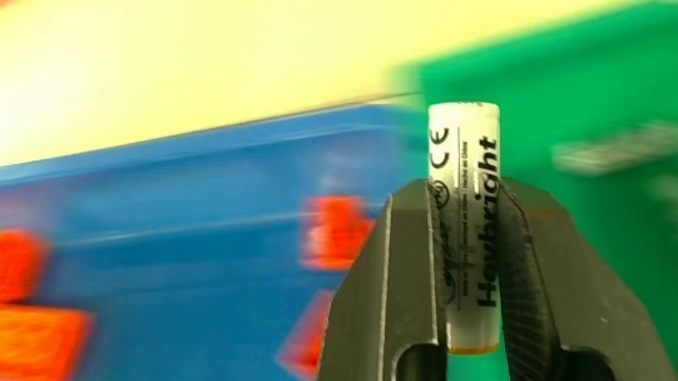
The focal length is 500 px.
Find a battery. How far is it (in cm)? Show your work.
Pixel: (464, 228)
Opposite edges: (464, 103), (464, 354)
Size in pixels = 354 - 103 = 251 px
Physical size ≈ 4.6 cm
Distance = focal length · physical size / size in pixels = 500 · 4.6 / 251 = 9.2 cm
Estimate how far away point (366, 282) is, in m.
0.07
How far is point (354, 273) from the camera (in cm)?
6.9
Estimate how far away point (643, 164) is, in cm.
19.6
